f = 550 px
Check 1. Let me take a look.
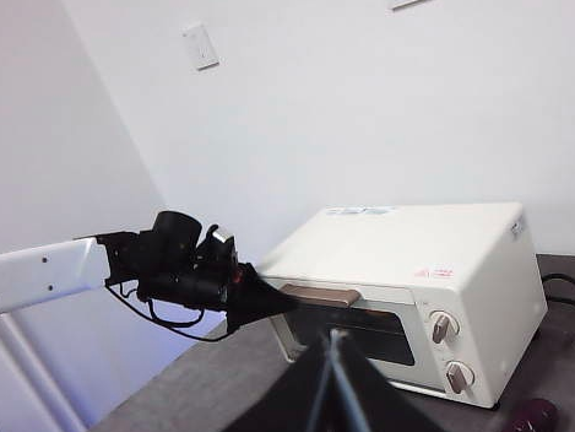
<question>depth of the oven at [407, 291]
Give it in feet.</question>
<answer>Roughly 2.1ft.</answer>
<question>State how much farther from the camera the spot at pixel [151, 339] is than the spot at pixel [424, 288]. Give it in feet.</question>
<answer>Roughly 3.7ft.</answer>
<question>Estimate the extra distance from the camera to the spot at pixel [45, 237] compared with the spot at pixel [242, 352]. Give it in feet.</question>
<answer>Roughly 1.8ft.</answer>
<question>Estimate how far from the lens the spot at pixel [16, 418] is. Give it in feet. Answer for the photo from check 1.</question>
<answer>Roughly 5.0ft.</answer>
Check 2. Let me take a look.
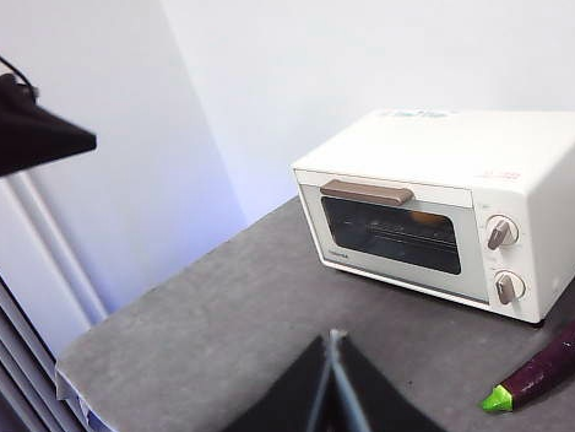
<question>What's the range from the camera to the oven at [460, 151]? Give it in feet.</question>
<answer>Roughly 2.2ft.</answer>
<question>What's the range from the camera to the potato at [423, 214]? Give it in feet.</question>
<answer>Roughly 2.2ft.</answer>
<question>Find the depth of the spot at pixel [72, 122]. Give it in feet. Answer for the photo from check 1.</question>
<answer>Roughly 5.3ft.</answer>
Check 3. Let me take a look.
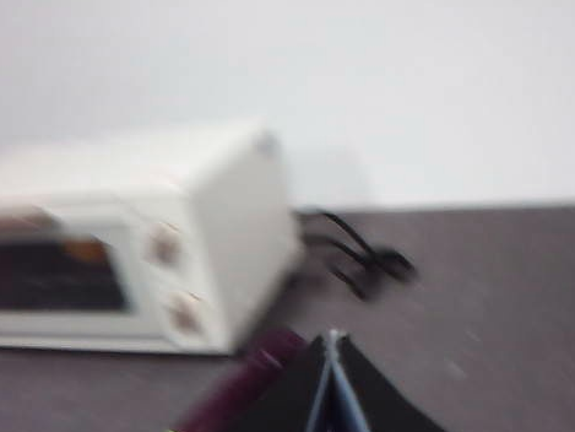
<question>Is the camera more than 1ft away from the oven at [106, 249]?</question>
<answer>Yes.</answer>
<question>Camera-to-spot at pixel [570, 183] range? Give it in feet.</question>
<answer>Roughly 2.4ft.</answer>
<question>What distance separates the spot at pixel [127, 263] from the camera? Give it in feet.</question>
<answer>Roughly 1.7ft.</answer>
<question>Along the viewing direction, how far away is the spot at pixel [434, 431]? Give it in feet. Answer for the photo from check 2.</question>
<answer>Roughly 0.3ft.</answer>
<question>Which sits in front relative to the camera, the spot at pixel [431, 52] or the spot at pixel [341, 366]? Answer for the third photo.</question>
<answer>The spot at pixel [341, 366].</answer>
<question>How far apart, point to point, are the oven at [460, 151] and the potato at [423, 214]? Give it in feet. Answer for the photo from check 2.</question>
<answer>Roughly 0.3ft.</answer>
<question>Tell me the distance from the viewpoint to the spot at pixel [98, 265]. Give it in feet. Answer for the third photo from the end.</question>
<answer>Roughly 2.1ft.</answer>
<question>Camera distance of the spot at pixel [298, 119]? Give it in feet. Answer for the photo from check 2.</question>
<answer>Roughly 4.7ft.</answer>
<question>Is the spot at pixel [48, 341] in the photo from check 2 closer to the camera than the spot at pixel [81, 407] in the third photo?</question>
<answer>No.</answer>
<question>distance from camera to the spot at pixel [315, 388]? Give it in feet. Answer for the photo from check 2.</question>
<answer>Roughly 0.3ft.</answer>
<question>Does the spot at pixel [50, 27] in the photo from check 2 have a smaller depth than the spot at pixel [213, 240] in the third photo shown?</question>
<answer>No.</answer>
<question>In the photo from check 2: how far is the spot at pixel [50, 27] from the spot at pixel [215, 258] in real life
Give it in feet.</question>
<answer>Roughly 2.7ft.</answer>
